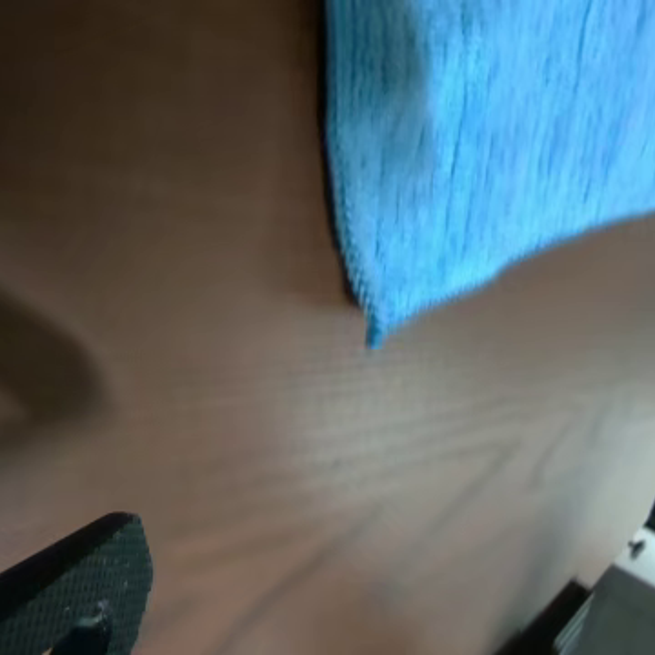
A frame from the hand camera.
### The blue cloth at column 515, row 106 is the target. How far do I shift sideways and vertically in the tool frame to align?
Right 3.4 centimeters, up 5.3 centimeters.

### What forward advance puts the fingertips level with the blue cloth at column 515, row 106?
12.6 centimeters.

